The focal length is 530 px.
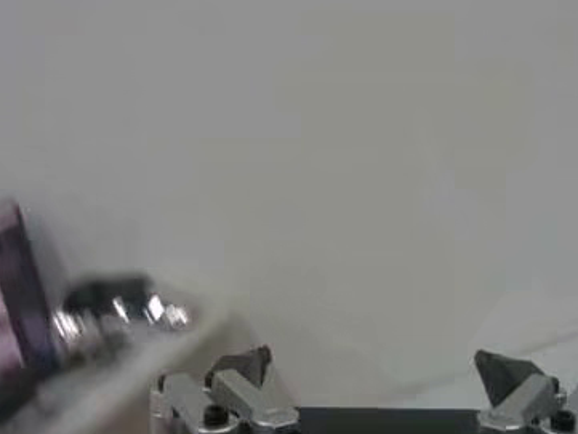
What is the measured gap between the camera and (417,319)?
26.50 inches

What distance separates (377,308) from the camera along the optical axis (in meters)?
0.689

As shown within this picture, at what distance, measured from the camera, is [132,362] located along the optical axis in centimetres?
60.2

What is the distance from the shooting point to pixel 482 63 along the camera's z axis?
0.627 meters

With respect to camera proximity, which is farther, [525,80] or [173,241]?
[173,241]

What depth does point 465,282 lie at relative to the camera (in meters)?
0.651

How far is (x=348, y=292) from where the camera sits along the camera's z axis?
70.0 cm

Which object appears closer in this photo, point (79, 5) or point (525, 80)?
point (525, 80)

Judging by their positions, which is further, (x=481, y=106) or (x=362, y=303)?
(x=362, y=303)

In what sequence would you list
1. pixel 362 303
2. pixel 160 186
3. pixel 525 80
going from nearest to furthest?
pixel 525 80, pixel 362 303, pixel 160 186

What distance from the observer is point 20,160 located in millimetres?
840

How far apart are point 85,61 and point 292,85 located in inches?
12.19

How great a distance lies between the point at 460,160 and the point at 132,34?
482 millimetres

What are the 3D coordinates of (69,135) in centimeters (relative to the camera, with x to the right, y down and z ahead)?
(-31.4, -11.7, 81.1)

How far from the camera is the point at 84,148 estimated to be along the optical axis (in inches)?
31.71

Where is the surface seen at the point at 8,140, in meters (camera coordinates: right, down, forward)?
(-0.413, -0.113, 0.844)

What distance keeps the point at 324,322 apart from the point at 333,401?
11.1 cm

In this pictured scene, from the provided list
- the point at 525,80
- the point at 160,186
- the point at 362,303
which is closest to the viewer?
the point at 525,80

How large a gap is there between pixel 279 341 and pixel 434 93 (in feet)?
1.280

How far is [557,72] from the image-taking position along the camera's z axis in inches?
23.72

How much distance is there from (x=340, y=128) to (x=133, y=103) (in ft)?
0.982

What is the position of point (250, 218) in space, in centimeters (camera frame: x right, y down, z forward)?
(-5.0, 0.3, 73.4)

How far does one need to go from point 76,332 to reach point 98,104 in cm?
31.8
